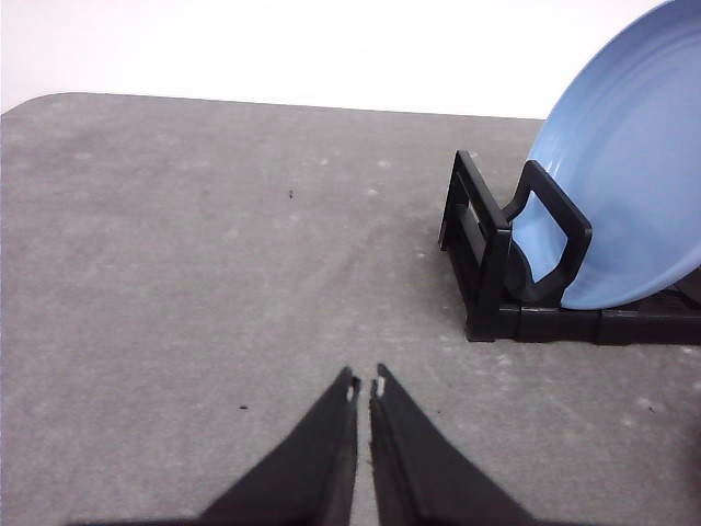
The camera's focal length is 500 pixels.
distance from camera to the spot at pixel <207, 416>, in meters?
Around 0.249 meters.
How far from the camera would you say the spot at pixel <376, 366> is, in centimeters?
Around 28.6 centimeters.
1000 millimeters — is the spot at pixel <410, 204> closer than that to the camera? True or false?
True.
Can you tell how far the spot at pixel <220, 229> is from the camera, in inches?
Around 15.9 inches.
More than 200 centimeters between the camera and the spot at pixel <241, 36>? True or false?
False.
